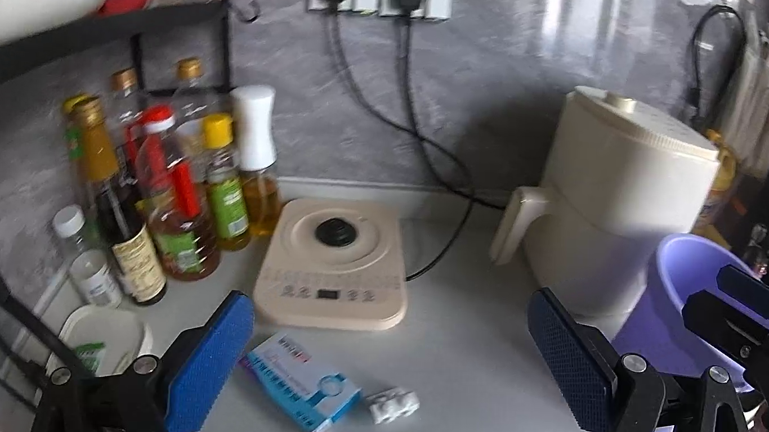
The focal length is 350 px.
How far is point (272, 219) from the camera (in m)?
0.479
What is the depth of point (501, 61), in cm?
43.6
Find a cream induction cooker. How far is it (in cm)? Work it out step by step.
Pixel: (334, 266)
Opposite edges: (264, 260), (404, 268)
Size in the image = √((404 - 264)² + (268 - 260)²) = 140 px
Physical size ≈ 17.1 cm
Distance from the camera = focal length · physical size / size in the image = 350 · 17.1 / 140 = 42.8 cm
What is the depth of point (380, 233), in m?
0.468
